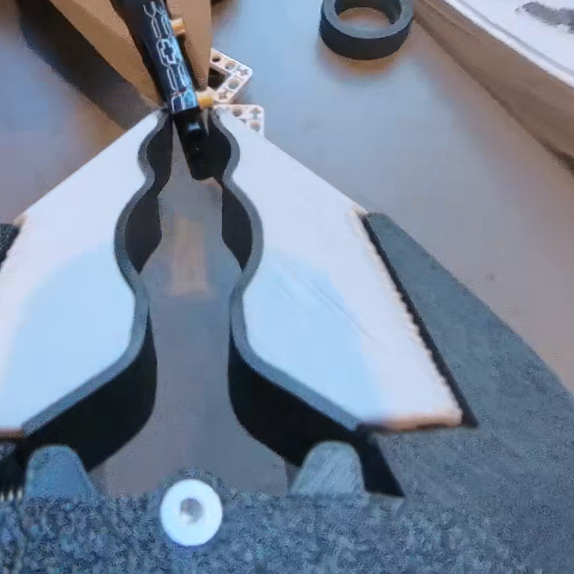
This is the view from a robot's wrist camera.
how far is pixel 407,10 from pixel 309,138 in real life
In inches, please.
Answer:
Around 3.1 in.
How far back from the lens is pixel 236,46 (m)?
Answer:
Around 0.247 m.
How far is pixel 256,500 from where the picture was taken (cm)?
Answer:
Around 5.9 cm.
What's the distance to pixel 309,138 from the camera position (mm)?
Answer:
Around 233 mm.
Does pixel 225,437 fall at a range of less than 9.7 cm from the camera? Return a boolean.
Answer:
False
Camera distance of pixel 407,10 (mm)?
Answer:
Around 241 mm.
